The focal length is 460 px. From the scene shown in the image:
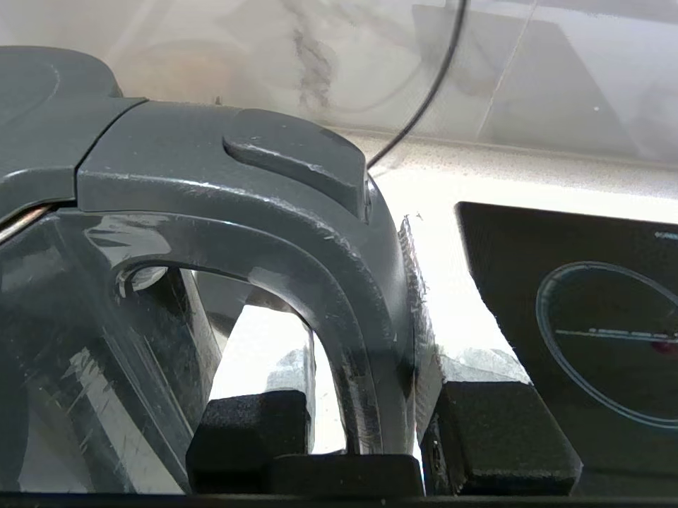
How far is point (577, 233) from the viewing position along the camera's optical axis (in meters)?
0.582

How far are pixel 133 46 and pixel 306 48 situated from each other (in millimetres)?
194

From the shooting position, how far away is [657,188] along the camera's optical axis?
64.7 cm

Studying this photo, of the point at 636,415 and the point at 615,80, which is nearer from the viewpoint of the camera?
the point at 636,415

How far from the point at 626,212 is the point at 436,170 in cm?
25.4

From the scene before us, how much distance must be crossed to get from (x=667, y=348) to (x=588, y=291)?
3.55 inches

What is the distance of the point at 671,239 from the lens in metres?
0.601

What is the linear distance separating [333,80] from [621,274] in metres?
0.404

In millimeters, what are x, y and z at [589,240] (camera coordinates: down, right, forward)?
(-16, 305, 577)

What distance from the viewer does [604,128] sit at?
1.951 ft

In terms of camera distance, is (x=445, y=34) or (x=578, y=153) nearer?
(x=445, y=34)

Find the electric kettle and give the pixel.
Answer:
(2, 296)

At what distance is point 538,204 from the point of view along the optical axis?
607 mm

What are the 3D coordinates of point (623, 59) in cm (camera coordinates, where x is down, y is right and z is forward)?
(-21.6, 31.4, 52.7)

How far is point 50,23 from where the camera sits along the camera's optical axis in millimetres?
483

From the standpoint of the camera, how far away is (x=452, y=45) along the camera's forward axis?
50.9 centimetres

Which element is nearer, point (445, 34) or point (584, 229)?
point (445, 34)

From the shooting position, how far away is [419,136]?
0.600 meters
